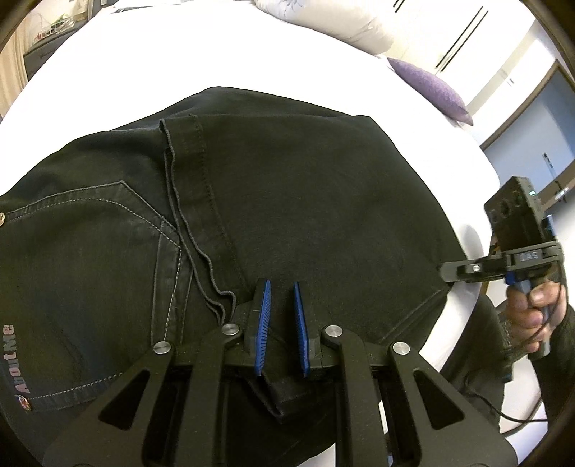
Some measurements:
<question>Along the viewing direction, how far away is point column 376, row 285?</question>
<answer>around 13.4 cm</answer>
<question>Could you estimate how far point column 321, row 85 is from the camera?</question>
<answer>around 30.3 cm</answer>
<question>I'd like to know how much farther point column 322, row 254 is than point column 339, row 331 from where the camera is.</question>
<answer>around 5.9 cm</answer>
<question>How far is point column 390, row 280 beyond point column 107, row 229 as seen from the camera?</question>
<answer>around 2.8 cm</answer>
